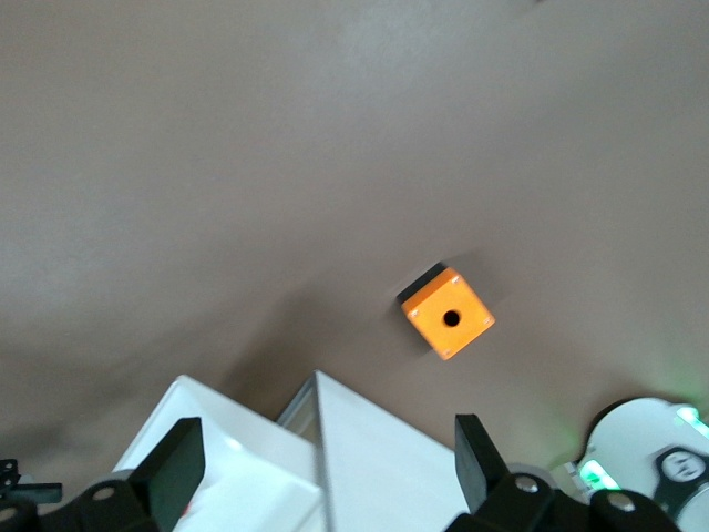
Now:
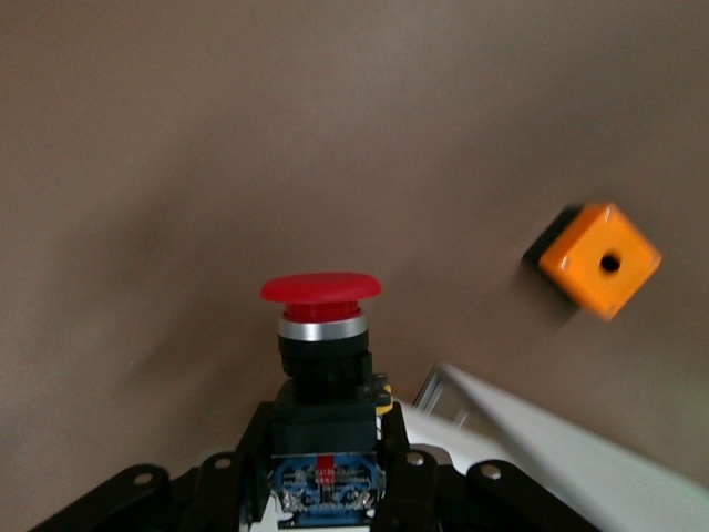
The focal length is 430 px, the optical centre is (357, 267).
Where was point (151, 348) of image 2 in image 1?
[85, 325]
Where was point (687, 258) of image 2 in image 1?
[535, 316]
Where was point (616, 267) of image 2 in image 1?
[456, 322]
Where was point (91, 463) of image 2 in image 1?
[30, 405]
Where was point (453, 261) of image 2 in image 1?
[338, 292]
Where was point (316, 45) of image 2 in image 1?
[242, 106]
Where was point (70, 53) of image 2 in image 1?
[35, 86]
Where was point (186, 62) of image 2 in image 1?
[132, 106]
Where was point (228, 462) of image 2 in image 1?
on the gripper
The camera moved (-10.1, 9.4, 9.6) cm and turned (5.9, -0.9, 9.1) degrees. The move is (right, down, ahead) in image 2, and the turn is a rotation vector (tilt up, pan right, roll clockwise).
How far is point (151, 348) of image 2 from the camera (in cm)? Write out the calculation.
In image 1: (85, 325)
Lens distortion: small
Without the rotation = (85, 325) rotated by (-5.9, 0.9, -9.1) degrees = (104, 413)
Parallax in y = 413 - 348 = 65 px
Pixels from centre = 413 - 267 = 146 px
Depth = (focal length · move down - pixels from centre · move ahead) / parallax = (430 · 9.4 - 146 · 9.6) / 65 = (4042 - 1401.6) / 65 = 2640.4 / 65 = 40.6 cm
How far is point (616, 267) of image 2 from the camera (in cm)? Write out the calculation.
In image 1: (456, 322)
Lens distortion: small
Without the rotation = (456, 322) rotated by (-5.9, 0.9, -9.1) degrees = (476, 350)
Parallax in x = 476 - 616 = -140 px
Pixels from centre = 476 - 357 = 119 px
Depth = (focal length · move right - pixels from centre · move ahead) / parallax = (430 · (-10.1) - 119 · 9.6) / (-140) = (-4343 - 1142.4) / (-140) = -5485.4 / (-140) = 39.2 cm
